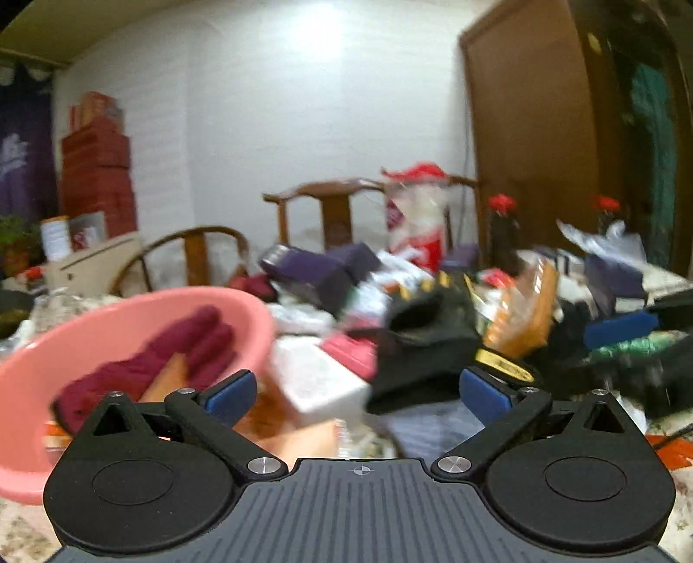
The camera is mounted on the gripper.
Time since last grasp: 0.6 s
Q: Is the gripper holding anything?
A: No, the gripper's jaws are open and empty.
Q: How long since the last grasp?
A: 0.6 seconds
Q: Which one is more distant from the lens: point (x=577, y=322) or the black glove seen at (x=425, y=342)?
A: point (x=577, y=322)
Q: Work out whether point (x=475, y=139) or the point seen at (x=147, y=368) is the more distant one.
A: point (x=475, y=139)
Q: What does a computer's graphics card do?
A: It processes and renders the images shown on a display.
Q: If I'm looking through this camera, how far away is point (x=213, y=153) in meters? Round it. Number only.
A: 1.32
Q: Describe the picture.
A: An open black gripper faces a cluttered table with a pink basin, boxes and packets, with wooden chairs and a white wall behind.
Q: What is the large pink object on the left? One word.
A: Basin
